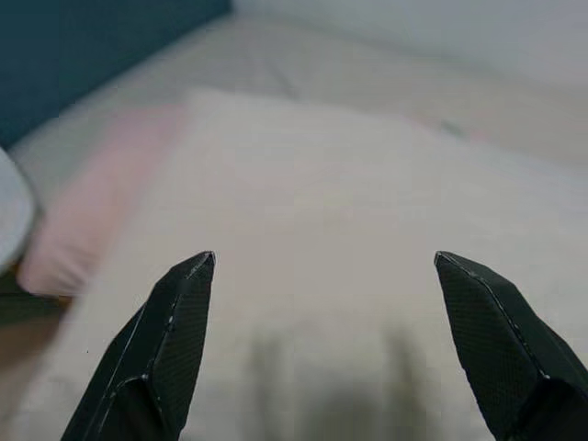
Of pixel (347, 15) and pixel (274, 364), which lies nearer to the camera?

Pixel (274, 364).

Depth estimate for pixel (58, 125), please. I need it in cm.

Approximately 92.1 centimetres.

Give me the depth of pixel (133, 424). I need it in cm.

Approximately 6.7 centimetres.

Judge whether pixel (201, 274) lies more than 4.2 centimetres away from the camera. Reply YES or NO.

YES.

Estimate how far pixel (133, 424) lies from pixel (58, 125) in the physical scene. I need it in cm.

Approximately 106.0 centimetres.

